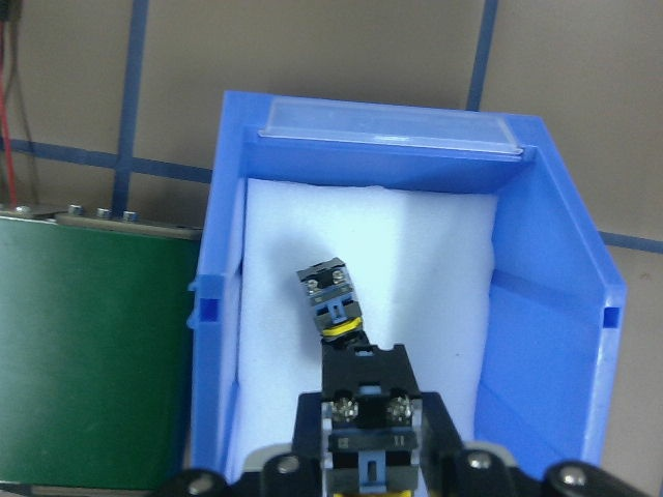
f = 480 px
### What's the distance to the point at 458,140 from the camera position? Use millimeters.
About 287 millimeters from the camera.

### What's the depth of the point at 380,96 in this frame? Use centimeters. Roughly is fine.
About 34 centimeters.

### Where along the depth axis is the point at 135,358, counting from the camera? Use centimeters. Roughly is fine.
About 27 centimeters from the camera.

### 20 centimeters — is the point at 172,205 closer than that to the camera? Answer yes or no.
No

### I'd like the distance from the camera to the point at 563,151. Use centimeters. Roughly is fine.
Its depth is about 37 centimeters.

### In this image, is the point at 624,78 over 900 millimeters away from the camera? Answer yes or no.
No

